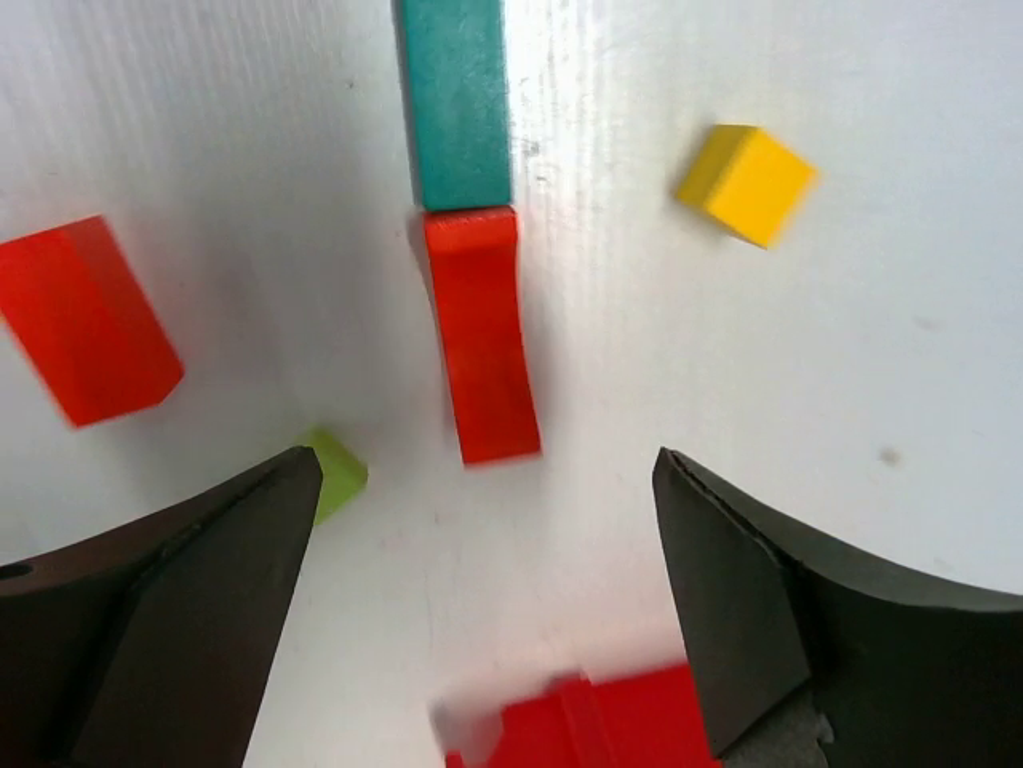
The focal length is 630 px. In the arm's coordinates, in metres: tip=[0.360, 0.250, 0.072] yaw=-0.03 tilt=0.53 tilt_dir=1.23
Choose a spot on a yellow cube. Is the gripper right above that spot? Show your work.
Yellow cube: at (747, 183)
Going straight down, the gripper lands at: (465, 392)
Error right in the picture ≈ 0.077 m
Error up in the picture ≈ 0.061 m
Picture right, in the arm's axes = (cos(yaw), sin(yaw)) = (cos(-0.03), sin(-0.03)) = (1.000, -0.030)
Picture up, in the arm's axes = (-sin(yaw), cos(yaw)) = (0.030, 1.000)
Move = error right × picture right + error up × picture up = 0.077 × (1.000, -0.030) + 0.061 × (0.030, 1.000) = (0.079, 0.059) m
Goal = tip + move = (0.360, 0.250) + (0.079, 0.059) = (0.439, 0.309) m
Length of the move = √(0.079² + 0.059²) = 0.099 m
Lined up (within 0.02 m)? 0.099 ≥ 0.02, so no
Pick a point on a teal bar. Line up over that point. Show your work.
Teal bar: at (453, 36)
Going straight down, the gripper lands at: (465, 392)
Error right in the picture ≈ -0.001 m
Error up in the picture ≈ 0.096 m
Picture right, in the arm's axes = (cos(yaw), sin(yaw)) = (cos(-0.03), sin(-0.03)) = (1.000, -0.030)
Picture up, in the arm's axes = (-sin(yaw), cos(yaw)) = (0.030, 1.000)
Move = error right × picture right + error up × picture up = -0.001 × (1.000, -0.030) + 0.096 × (0.030, 1.000) = (0.002, 0.096) m
Goal = tip + move = (0.360, 0.250) + (0.002, 0.096) = (0.362, 0.346) m
Length of the move = √(0.002² + 0.096²) = 0.096 m
Lined up before moving (within 0.02 m)? 0.096 ≥ 0.02, so no
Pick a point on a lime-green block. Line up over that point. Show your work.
Lime-green block: at (346, 476)
Going straight down, the gripper lands at: (465, 392)
Error right in the picture ≈ -0.039 m
Error up in the picture ≈ -0.028 m
Picture right, in the arm's axes = (cos(yaw), sin(yaw)) = (cos(-0.03), sin(-0.03)) = (1.000, -0.030)
Picture up, in the arm's axes = (-sin(yaw), cos(yaw)) = (0.030, 1.000)
Move = error right × picture right + error up × picture up = -0.039 × (1.000, -0.030) + (-0.028) × (0.030, 1.000) = (-0.040, -0.027) m
Goal = tip + move = (0.360, 0.250) + (-0.040, -0.027) = (0.320, 0.223) m
Length of the move = √((-0.040)² + (-0.027)²) = 0.048 m
Lined up before moving (within 0.02 m)? 0.048 ≥ 0.02, so no
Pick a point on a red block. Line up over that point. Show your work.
Red block: at (80, 316)
Going straight down, the gripper lands at: (465, 392)
Error right in the picture ≈ -0.098 m
Error up in the picture ≈ 0.030 m
Picture right, in the arm's axes = (cos(yaw), sin(yaw)) = (cos(-0.03), sin(-0.03)) = (1.000, -0.030)
Picture up, in the arm's axes = (-sin(yaw), cos(yaw)) = (0.030, 1.000)
Move = error right × picture right + error up × picture up = -0.098 × (1.000, -0.030) + 0.030 × (0.030, 1.000) = (-0.097, 0.033) m
Goal = tip + move = (0.360, 0.250) + (-0.097, 0.033) = (0.263, 0.283) m
Length of the move = √((-0.097)² + 0.033²) = 0.102 m
Lined up before moving (within 0.02 m)? 0.102 ≥ 0.02, so no
